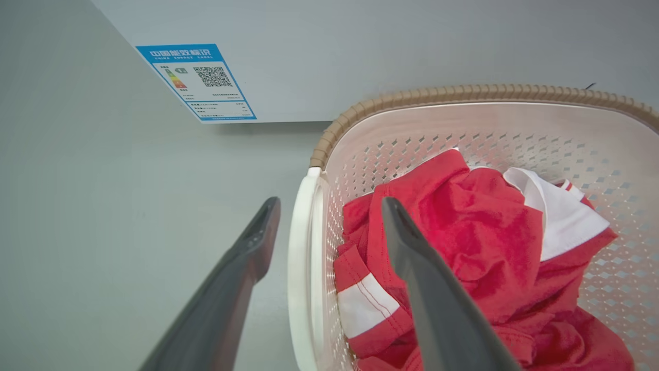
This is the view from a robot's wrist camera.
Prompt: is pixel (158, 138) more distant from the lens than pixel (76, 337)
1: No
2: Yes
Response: 2

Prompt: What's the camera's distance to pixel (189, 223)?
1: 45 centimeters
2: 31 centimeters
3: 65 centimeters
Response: 2

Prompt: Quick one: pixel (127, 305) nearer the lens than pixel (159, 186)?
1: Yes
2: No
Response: 1

